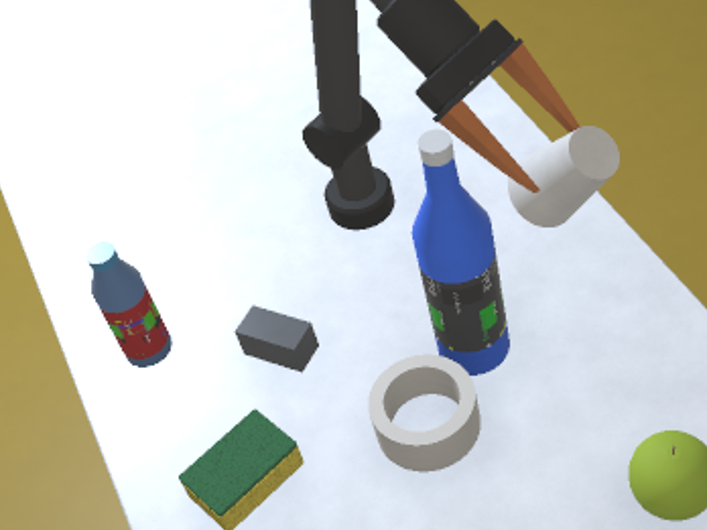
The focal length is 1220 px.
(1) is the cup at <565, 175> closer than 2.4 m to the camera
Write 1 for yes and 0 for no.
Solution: 1
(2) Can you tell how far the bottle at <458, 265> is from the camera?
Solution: Close to 1.13 m.
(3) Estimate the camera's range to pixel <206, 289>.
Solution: That's 1.41 m.
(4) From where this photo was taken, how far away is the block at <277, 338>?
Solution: It's about 1.29 m away.
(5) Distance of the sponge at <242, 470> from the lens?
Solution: It's 1.20 m away.
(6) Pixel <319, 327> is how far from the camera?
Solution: Roughly 1.34 m.
